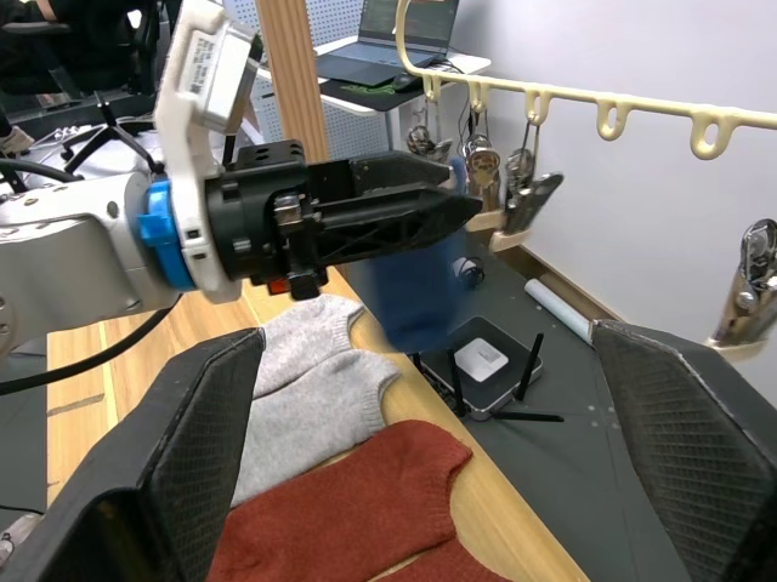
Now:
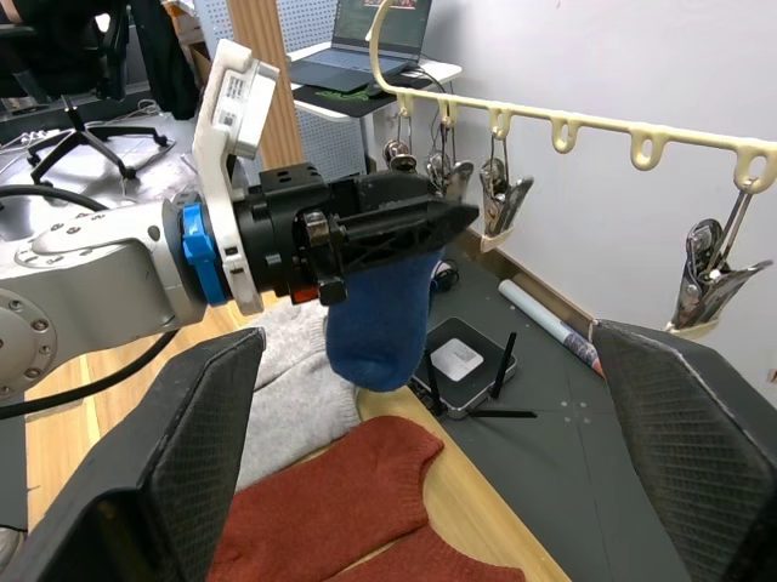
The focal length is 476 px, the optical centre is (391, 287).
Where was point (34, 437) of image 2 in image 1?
[56, 431]
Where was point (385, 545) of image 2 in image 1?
[409, 558]
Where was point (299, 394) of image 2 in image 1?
[321, 395]
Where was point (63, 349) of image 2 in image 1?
moved
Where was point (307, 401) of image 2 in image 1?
[330, 403]
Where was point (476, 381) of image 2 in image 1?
[500, 382]
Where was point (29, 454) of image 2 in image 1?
[51, 448]
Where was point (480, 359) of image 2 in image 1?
[504, 360]
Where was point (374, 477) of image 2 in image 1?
[398, 484]
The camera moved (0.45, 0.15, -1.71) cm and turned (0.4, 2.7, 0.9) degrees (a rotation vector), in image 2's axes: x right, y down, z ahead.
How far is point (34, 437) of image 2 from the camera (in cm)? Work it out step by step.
Match in image 1: (56, 431)
Lens distortion: too large to triangulate
Depth by eye ≈ 39.9 cm
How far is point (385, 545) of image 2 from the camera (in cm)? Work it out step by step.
Match in image 1: (409, 558)
Lens distortion: small
With the camera's turn undone = (409, 558) rotated by (-0.4, -2.7, -0.9) degrees = (391, 562)
Disparity in y = 562 - 545 = 17 px
Pixels from centre = 562 - 287 = 275 px
Depth = (focal length * move down - pixels from centre * move ahead) / disparity = (476 * 0.15 - 275 * (-1.71)) / 17 = (71.4 - (-470.25)) / 17 = 541.65 / 17 = 31.9 cm
